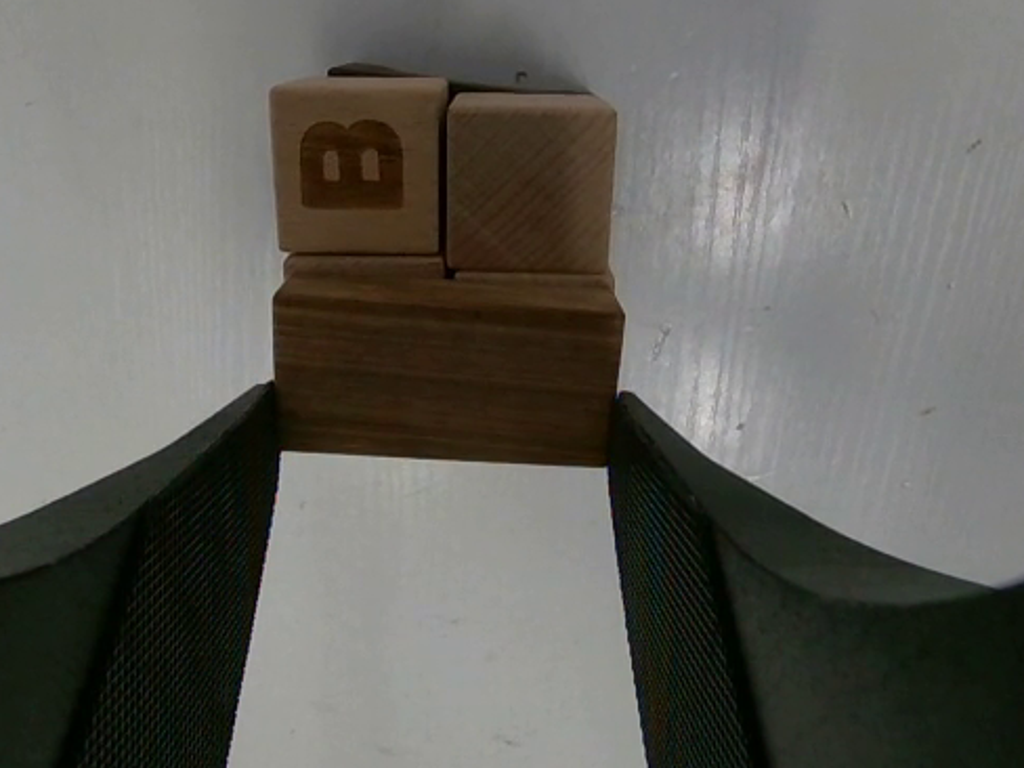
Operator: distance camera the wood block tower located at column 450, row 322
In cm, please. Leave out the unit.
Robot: 14.1
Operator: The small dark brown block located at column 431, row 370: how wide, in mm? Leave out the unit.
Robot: 32
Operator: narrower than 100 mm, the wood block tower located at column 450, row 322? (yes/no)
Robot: yes
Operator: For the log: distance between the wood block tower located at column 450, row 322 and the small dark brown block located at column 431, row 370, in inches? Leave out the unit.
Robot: 0.4
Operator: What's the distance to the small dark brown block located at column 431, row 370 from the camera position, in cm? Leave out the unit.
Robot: 14.4
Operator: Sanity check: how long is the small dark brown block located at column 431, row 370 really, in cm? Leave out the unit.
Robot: 6.0
